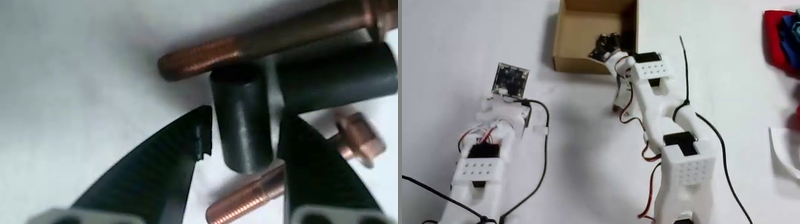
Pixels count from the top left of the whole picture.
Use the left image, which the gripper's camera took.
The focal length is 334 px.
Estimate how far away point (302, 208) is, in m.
0.082
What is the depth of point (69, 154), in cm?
13.0
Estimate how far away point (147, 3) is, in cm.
10.7
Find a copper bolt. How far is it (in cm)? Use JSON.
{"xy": [285, 34], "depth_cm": 10.2}
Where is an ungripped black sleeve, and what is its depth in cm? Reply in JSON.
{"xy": [241, 94], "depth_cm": 10.3}
